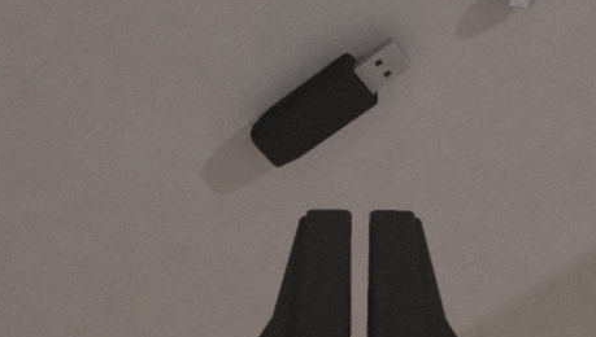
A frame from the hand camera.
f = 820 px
From where the picture was taken, the plug at pixel (327, 103) is about 204 mm away.
From where the picture was taken, the spot at pixel (125, 170) is about 232 mm away.
From where the picture was taken, the spot at pixel (165, 69) is about 217 mm away.
From where the picture was taken, the spot at pixel (121, 173) is about 233 mm away.
From where the picture was taken, the spot at pixel (264, 110) is about 220 mm away.
